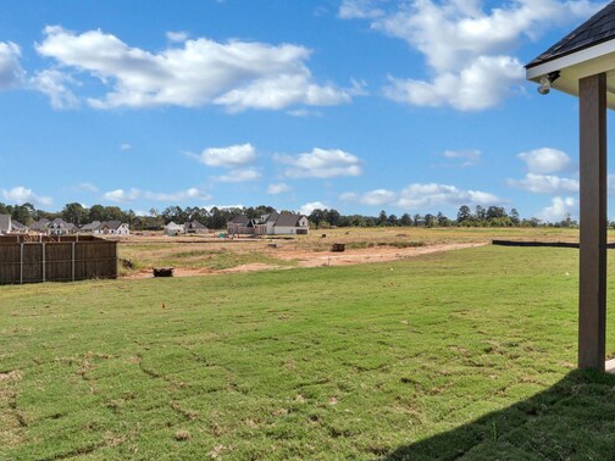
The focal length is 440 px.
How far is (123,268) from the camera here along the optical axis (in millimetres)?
22130

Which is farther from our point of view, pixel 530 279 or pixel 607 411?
pixel 530 279

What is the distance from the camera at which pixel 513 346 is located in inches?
231

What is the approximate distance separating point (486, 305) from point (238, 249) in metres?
34.2

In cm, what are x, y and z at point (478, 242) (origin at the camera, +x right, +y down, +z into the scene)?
(1776, 124, 4646)

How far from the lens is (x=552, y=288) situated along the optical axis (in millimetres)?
11469

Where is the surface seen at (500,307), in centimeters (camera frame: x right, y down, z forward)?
(378, 152, 874)

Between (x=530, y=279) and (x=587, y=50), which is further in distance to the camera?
(x=530, y=279)

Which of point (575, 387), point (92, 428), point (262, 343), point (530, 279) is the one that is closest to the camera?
point (92, 428)

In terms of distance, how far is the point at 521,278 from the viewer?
14334 mm

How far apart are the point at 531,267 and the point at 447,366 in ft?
53.0

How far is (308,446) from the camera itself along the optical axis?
3.23 meters

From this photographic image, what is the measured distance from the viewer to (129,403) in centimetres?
413

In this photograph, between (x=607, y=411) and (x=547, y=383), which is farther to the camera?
(x=547, y=383)

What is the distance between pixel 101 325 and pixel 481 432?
704 centimetres

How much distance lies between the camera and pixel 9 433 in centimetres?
353

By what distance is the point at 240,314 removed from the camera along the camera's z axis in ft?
29.2

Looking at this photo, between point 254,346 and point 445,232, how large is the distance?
74276 millimetres

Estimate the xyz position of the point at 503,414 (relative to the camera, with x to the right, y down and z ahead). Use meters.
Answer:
(1.66, 1.56, 3.76)

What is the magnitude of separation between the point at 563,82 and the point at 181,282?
584 inches

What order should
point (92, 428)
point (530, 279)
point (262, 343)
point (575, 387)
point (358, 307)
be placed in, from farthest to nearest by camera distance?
1. point (530, 279)
2. point (358, 307)
3. point (262, 343)
4. point (575, 387)
5. point (92, 428)

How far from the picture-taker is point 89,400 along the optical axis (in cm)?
421

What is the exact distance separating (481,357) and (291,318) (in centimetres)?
363
